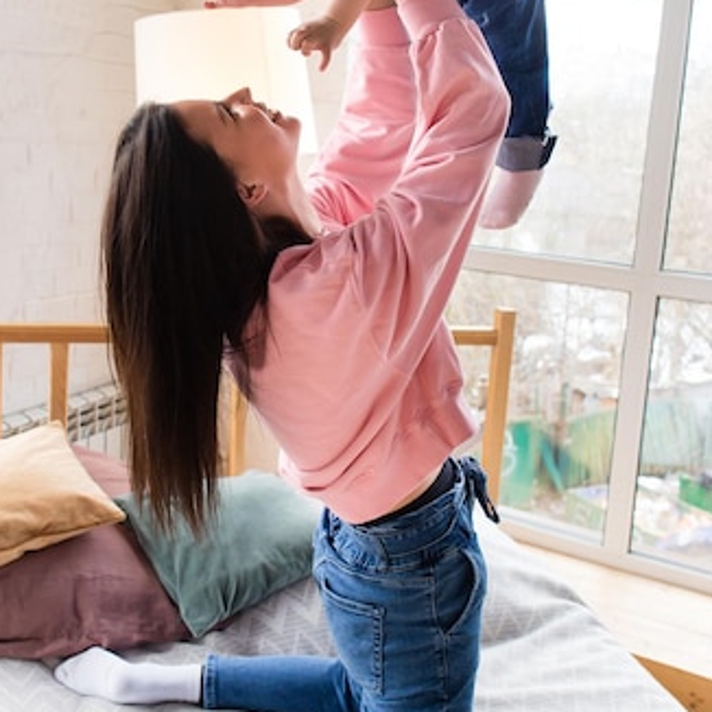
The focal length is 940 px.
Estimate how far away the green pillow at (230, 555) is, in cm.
164.6
